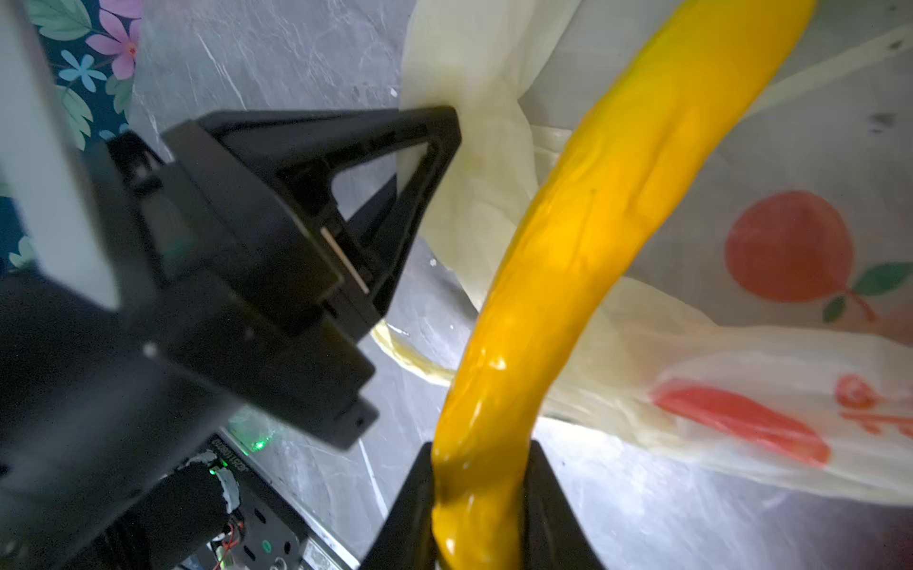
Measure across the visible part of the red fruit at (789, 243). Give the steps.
Real span: about 4.4 cm
Edges: (789, 191), (789, 301)
Apparent span = 301 - 191 = 110 px
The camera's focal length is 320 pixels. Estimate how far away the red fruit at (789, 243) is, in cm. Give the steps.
Depth = focal length * real span / apparent span = 320 * 4.4 / 110 = 12.8 cm
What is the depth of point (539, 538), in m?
0.061
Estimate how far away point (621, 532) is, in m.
0.174
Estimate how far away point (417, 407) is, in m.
0.216
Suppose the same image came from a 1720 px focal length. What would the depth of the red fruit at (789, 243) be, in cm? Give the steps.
Depth = focal length * real span / apparent span = 1720 * 4.4 / 110 = 68.8 cm
